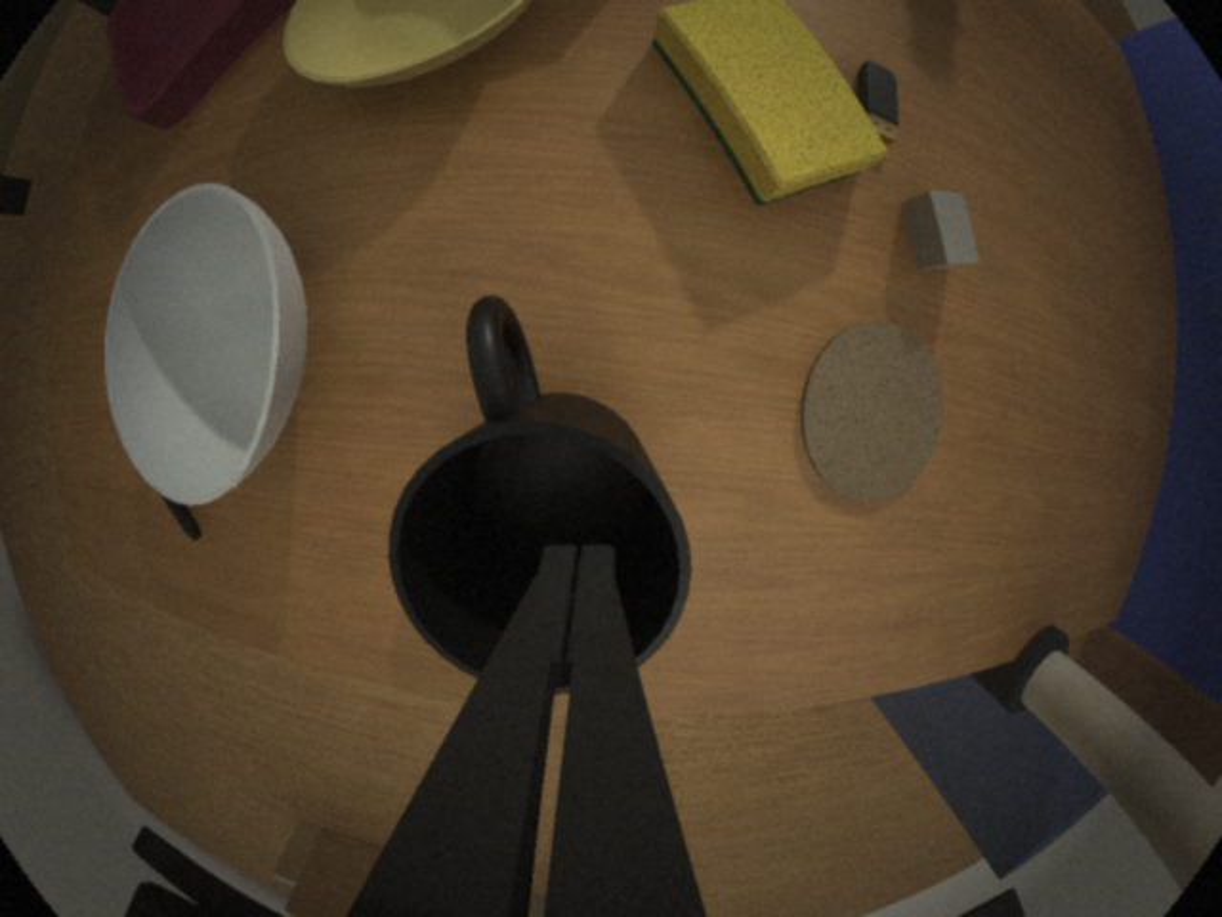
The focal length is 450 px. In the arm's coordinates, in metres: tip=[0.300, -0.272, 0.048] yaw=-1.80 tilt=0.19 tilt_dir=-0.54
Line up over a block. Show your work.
Block: pixel (940, 230)
Where the gripper would land: (585, 472)
Gap right in the picture ≈ 0.165 m
Gap up in the picture ≈ 0.119 m
Picture right, in the arm's axes = (cos(yaw), sin(yaw)) = (cos(-1.80), sin(-1.80)) = (-0.227, -0.974)
Picture up, in the arm's axes = (-sin(yaw), cos(yaw)) = (0.974, -0.227)
Move = gap right × picture right + gap up × picture up = 0.165 × (-0.227, -0.974) + 0.119 × (0.974, -0.227) = (0.078, -0.188) m
Target = tip + move = (0.300, -0.272) + (0.078, -0.188) = (0.378, -0.460) m
Length of the move = √(0.078² + (-0.188)²) = 0.204 m
Lined up to begin with (within 0.02 m)? 0.204 ≥ 0.02, so no
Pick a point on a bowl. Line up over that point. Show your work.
Bowl: pixel (205, 342)
Where the gripper would land: (585, 472)
Gap right in the picture ≈ -0.209 m
Gap up in the picture ≈ 0.074 m
Picture right, in the arm's axes = (cos(yaw), sin(yaw)) = (cos(-1.80), sin(-1.80)) = (-0.227, -0.974)
Picture up, in the arm's axes = (-sin(yaw), cos(yaw)) = (0.974, -0.227)
Move = gap right × picture right + gap up × picture up = -0.209 × (-0.227, -0.974) + 0.074 × (0.974, -0.227) = (0.120, 0.187) m
Target = tip + move = (0.300, -0.272) + (0.120, 0.187) = (0.420, -0.085) m
Length of the move = √(0.120² + 0.187²) = 0.222 m
Lined up to begin with (within 0.02 m)? 0.222 ≥ 0.02, so no
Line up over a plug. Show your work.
Plug: pixel (879, 98)
Where the gripper would land: (585, 472)
Gap right in the picture ≈ 0.149 m
Gap up in the picture ≈ 0.194 m
Picture right, in the arm's axes = (cos(yaw), sin(yaw)) = (cos(-1.80), sin(-1.80)) = (-0.227, -0.974)
Picture up, in the arm's axes = (-sin(yaw), cos(yaw)) = (0.974, -0.227)
Move = gap right × picture right + gap up × picture up = 0.149 × (-0.227, -0.974) + 0.194 × (0.974, -0.227) = (0.155, -0.189) m
Target = tip + move = (0.300, -0.272) + (0.155, -0.189) = (0.455, -0.461) m
Length of the move = √(0.155² + (-0.189)²) = 0.244 m
Lined up to begin with (within 0.02 m)? 0.244 ≥ 0.02, so no
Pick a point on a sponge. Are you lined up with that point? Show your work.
Sponge: pixel (768, 94)
Where the gripper would land: (585, 472)
Gap right in the picture ≈ 0.076 m
Gap up in the picture ≈ 0.164 m
Picture right, in the arm's axes = (cos(yaw), sin(yaw)) = (cos(-1.80), sin(-1.80)) = (-0.227, -0.974)
Picture up, in the arm's axes = (-sin(yaw), cos(yaw)) = (0.974, -0.227)
Move = gap right × picture right + gap up × picture up = 0.076 × (-0.227, -0.974) + 0.164 × (0.974, -0.227) = (0.142, -0.111) m
Target = tip + move = (0.300, -0.272) + (0.142, -0.111) = (0.442, -0.383) m
Length of the move = √(0.142² + (-0.111)²) = 0.180 m
Lined up (within 0.02 m)? 0.180 ≥ 0.02, so no
